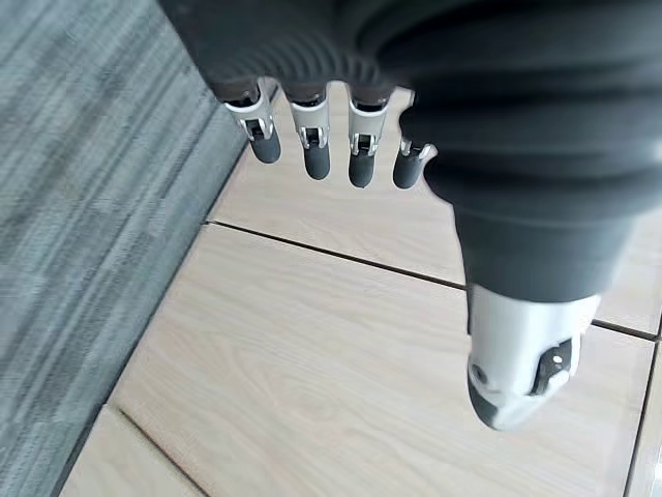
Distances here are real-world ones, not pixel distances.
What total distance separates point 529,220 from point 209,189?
2.542 feet

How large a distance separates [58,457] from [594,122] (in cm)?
91.9

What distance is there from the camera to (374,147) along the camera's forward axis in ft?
0.53

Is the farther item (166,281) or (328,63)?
(166,281)

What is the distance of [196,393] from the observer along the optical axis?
565 millimetres

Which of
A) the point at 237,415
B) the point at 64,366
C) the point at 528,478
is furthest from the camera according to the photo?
the point at 64,366

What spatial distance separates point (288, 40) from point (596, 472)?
0.45 meters

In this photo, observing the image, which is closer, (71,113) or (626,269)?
(626,269)

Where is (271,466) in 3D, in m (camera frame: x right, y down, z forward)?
(-0.097, 0.284, 0.463)

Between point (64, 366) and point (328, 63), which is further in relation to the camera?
point (64, 366)

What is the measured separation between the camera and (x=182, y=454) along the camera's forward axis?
53.0cm

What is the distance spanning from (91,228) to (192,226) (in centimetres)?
18.6

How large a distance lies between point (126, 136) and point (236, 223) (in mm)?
244

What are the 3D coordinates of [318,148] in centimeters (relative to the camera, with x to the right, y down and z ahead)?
(-1.1, -6.2, 16.9)

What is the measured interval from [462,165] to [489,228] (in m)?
0.01

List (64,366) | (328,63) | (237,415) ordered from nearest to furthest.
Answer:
(328,63) → (237,415) → (64,366)

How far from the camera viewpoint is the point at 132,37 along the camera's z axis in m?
0.55

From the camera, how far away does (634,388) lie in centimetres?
34.1

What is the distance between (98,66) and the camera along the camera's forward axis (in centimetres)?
52.9

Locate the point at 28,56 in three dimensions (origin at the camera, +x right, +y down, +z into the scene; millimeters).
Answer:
(-459, -311, 467)

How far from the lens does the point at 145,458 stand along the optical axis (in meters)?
0.56

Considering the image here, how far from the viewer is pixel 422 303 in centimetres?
46.3

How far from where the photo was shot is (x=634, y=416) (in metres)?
0.33
